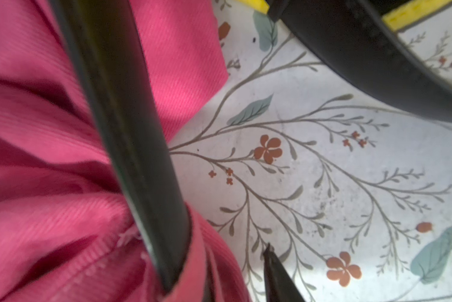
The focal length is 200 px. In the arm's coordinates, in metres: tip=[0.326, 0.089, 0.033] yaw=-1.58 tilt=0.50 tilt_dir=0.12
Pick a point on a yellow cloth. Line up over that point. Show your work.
Yellow cloth: pixel (427, 2)
Going straight down, the gripper lands at: (231, 243)
Error right in the picture ≈ 0.072 m
Error up in the picture ≈ 0.101 m
Picture right, in the arm's axes = (cos(yaw), sin(yaw)) = (cos(-1.58), sin(-1.58)) = (-0.009, -1.000)
Picture up, in the arm's axes = (-sin(yaw), cos(yaw)) = (1.000, -0.009)
Move = error right × picture right + error up × picture up = 0.072 × (-0.009, -1.000) + 0.101 × (1.000, -0.009) = (0.100, -0.073) m
New position = tip + move = (0.326, 0.089) + (0.100, -0.073) = (0.426, 0.016) m
Length of the move = √(0.100² + (-0.073)²) = 0.124 m
Lined up to begin with (within 0.02 m)? 0.124 ≥ 0.02, so no
